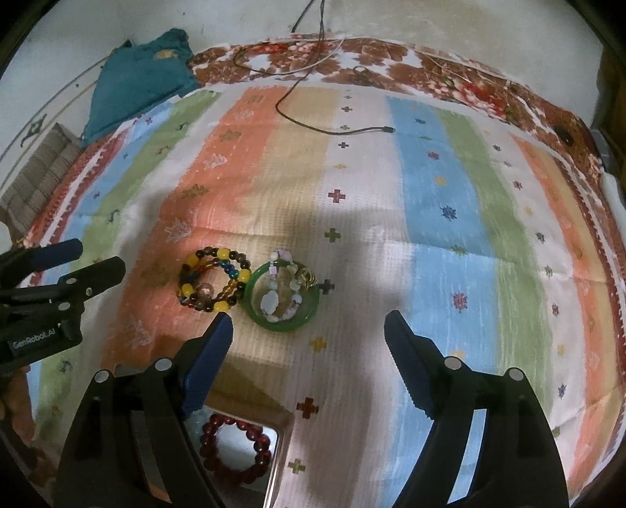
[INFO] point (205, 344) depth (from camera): 84 mm
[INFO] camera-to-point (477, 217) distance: 259 mm
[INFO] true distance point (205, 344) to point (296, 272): 153 mm
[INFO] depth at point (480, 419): 148 mm
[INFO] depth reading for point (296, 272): 234 mm
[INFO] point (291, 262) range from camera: 235 mm
